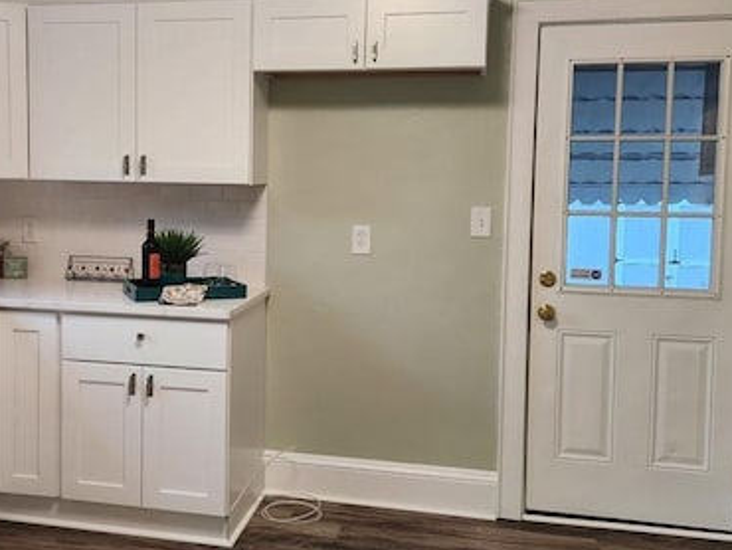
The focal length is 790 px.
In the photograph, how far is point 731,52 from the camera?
3.12 m

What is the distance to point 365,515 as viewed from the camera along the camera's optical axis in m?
3.38

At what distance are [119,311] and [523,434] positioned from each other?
1.71 metres

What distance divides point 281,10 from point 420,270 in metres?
1.20

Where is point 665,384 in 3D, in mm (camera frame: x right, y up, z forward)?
(1172, -428, 3312)

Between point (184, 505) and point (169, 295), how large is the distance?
0.80 metres

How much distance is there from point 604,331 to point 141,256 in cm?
196

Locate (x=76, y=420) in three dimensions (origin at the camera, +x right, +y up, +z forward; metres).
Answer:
(-1.14, -0.57, 3.03)

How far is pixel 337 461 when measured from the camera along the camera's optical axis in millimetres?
3499

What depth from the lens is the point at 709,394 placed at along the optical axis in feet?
10.8

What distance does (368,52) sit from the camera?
119 inches

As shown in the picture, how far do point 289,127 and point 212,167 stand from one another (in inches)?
16.3

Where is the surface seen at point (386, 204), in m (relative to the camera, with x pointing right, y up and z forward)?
(0.08, 0.30, 3.37)

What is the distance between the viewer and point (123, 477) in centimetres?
303

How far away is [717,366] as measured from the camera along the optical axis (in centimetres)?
328

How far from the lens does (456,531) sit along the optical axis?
3.28m

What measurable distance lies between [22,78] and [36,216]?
0.67 m

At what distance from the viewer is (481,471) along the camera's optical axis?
11.2ft
